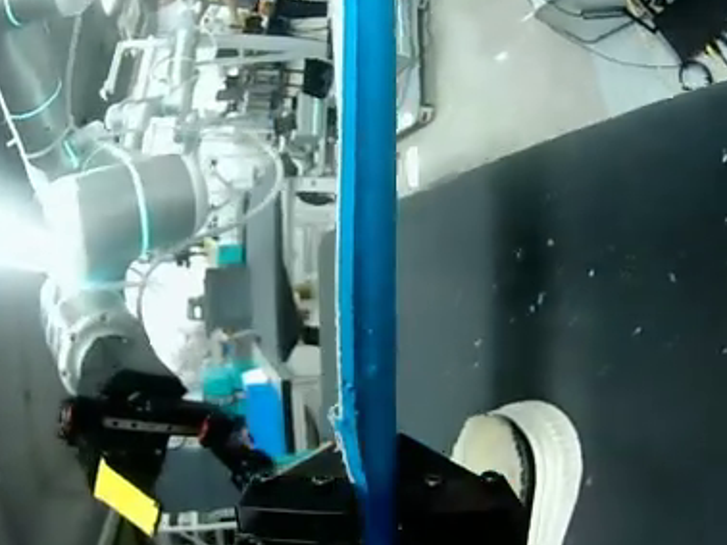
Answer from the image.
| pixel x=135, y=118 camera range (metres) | 1.20 |
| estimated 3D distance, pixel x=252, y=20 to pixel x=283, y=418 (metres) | 2.20 |
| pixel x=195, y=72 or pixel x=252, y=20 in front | pixel x=195, y=72 |
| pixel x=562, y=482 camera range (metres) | 0.20 |
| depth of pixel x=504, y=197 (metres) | 0.28 |
